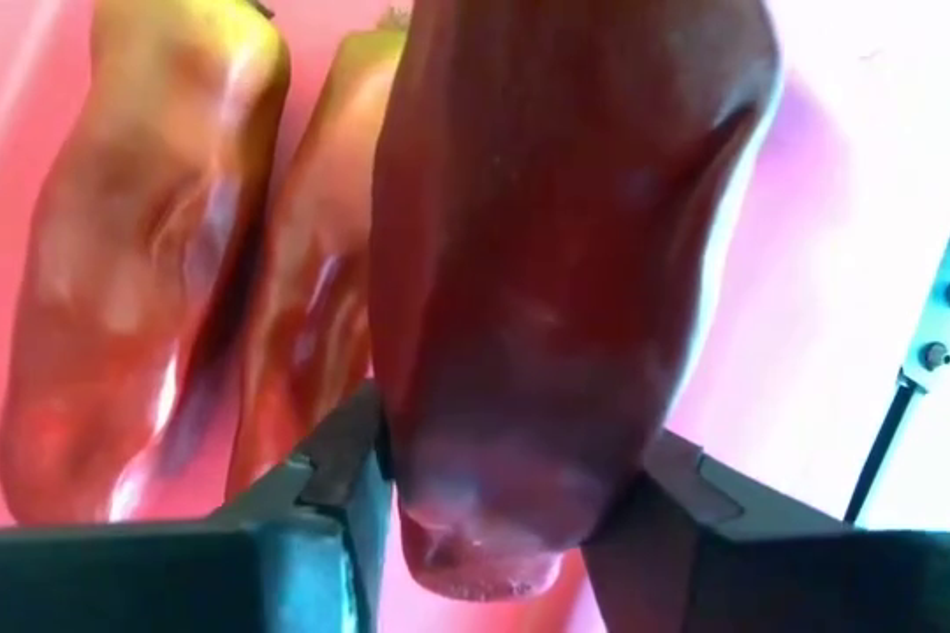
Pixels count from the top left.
Prompt: on the wrist cam picture how far up or down is the dark red pepper from where the fingers aim
Report lengths in centimetres. No need to be exact. Return JSON. Positive means up.
Response: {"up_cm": 4}

